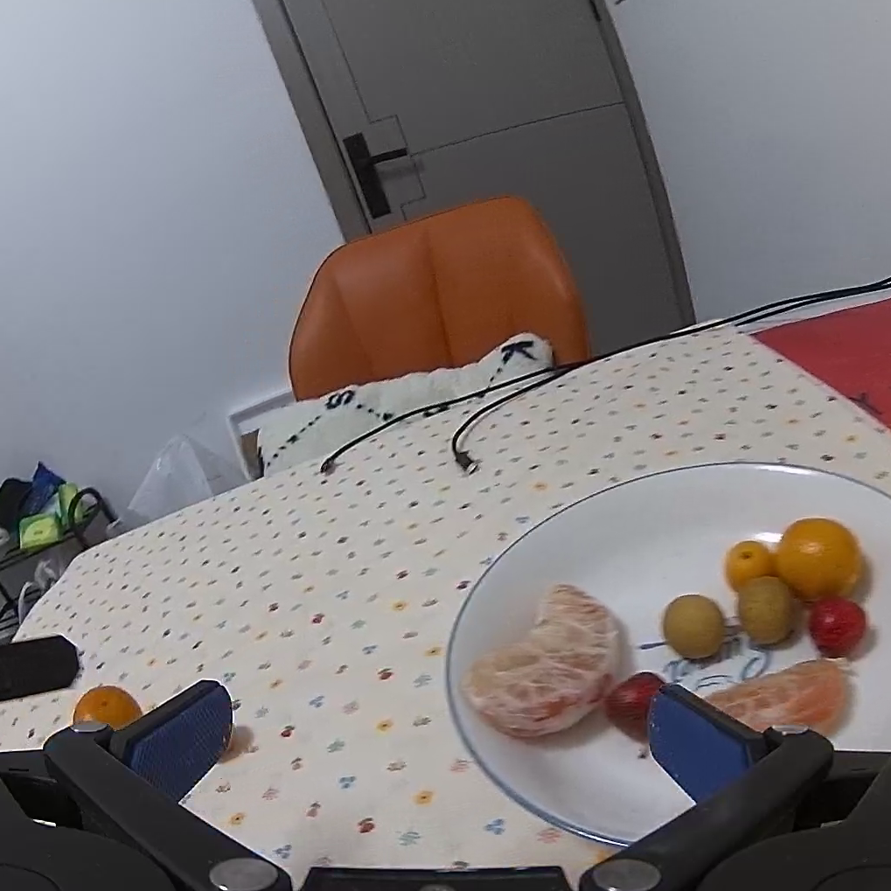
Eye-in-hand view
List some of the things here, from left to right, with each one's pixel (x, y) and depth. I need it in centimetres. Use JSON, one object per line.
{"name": "orange fruit", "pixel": [111, 706], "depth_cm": 31.3}
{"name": "white plastic bag", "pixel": [184, 473], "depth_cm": 163.0}
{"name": "brown leather chair", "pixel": [445, 288], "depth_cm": 94.7}
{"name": "peeled citrus segment", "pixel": [546, 681], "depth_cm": 22.9}
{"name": "red grape", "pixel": [628, 704], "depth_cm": 21.9}
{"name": "orange fruit", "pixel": [745, 561], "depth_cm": 25.4}
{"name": "peeled citrus segment", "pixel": [814, 694], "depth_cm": 18.8}
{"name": "orange fruit", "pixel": [817, 558], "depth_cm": 22.6}
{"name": "red grape", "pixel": [837, 626], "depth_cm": 20.9}

